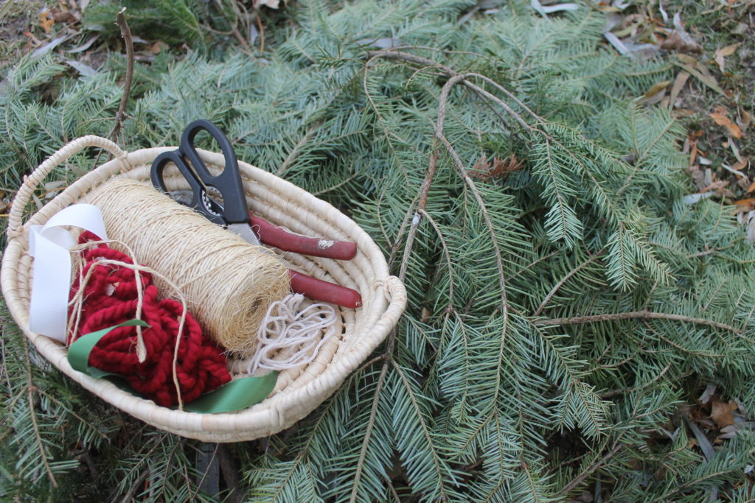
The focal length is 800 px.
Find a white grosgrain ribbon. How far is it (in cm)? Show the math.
Position in the image: (56, 266)
Endpoints: (39, 333), (74, 205)
Span in the image = √((74 − 39)² + (333 − 205)²) = 133 px
Real span ≈ 11.8 cm
Depth = focal length × real span / span in the image = 800 × 11.8 / 133 = 71.0 cm
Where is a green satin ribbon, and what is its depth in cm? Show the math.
Position in the image: (203, 403)
Endpoints: (68, 348), (264, 398)
Span in the image = √((264 − 68)² + (398 − 348)²) = 202 px
Real span ≈ 17.4 cm
Depth = focal length × real span / span in the image = 800 × 17.4 / 202 = 68.9 cm
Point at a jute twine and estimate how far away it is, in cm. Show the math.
Position in the image: (195, 260)
Endpoints: (102, 186), (263, 316)
Span in the image = √((263 − 102)² + (316 − 186)²) = 207 px
Real span ≈ 19.2 cm
Depth = focal length × real span / span in the image = 800 × 19.2 / 207 = 74.2 cm
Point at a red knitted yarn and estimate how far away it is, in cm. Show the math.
Position in the image: (157, 339)
Endpoints: (80, 238), (200, 393)
Span in the image = √((200 − 80)² + (393 − 238)²) = 196 px
Real span ≈ 17.2 cm
Depth = focal length × real span / span in the image = 800 × 17.2 / 196 = 70.2 cm
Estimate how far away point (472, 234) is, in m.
0.800
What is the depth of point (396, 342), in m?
0.767
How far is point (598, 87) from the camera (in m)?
1.054
